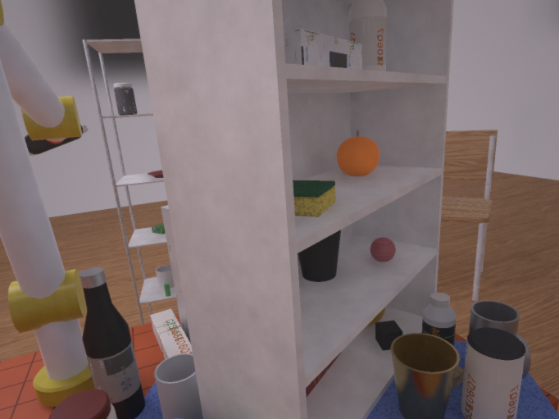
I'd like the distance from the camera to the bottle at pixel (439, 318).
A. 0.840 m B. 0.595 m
B
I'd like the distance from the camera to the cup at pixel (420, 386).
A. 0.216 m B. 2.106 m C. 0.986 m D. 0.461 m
D
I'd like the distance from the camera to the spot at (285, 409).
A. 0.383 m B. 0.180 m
A
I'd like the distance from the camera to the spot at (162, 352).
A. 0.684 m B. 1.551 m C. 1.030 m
A
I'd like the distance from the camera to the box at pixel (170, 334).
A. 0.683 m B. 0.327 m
A
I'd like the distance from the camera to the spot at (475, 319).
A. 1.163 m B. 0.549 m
B
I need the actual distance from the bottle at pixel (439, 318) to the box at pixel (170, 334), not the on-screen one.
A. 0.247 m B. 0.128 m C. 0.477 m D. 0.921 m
C
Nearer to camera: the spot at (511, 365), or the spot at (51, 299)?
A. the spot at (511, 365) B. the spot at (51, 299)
A
